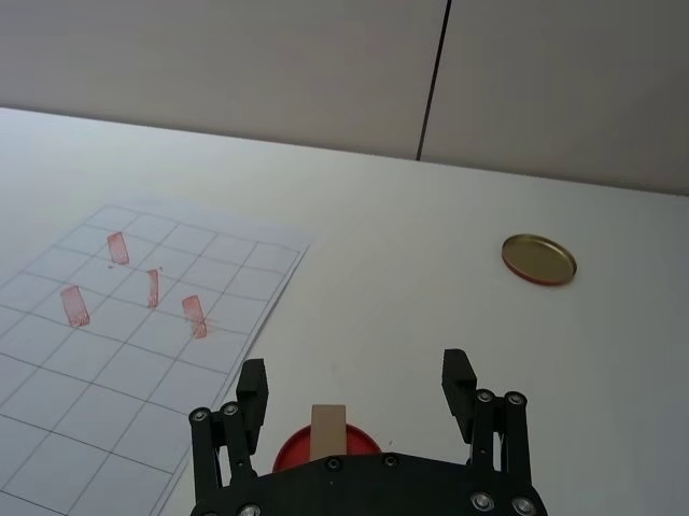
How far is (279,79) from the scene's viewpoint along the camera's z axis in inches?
17.67

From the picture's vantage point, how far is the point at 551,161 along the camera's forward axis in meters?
0.467

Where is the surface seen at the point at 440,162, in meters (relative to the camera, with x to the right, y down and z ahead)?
(0.112, -0.109, 0.484)

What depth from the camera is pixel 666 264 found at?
0.378m

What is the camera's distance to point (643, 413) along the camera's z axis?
0.275m

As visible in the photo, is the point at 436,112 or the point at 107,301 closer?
the point at 107,301

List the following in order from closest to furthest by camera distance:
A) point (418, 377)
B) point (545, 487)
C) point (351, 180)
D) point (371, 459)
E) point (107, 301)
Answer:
point (371, 459) → point (545, 487) → point (418, 377) → point (107, 301) → point (351, 180)

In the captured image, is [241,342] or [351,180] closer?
[241,342]

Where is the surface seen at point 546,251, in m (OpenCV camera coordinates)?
(0.180, -0.006, 0.375)

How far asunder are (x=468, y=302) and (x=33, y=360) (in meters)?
0.307

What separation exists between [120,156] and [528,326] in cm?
43.1

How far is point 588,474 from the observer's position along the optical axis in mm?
243

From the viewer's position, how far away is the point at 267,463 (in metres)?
0.238

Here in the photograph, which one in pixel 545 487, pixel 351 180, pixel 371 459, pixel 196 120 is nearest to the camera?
pixel 371 459

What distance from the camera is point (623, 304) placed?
342mm

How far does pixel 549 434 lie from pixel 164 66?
494 millimetres

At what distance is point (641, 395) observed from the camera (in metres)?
0.285

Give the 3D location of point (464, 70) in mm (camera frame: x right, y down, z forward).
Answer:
(120, -186, 417)

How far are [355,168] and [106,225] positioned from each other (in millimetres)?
250

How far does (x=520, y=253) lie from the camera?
1.223ft

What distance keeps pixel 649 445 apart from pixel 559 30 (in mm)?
347

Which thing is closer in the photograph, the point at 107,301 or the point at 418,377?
the point at 418,377

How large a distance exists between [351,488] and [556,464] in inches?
7.84
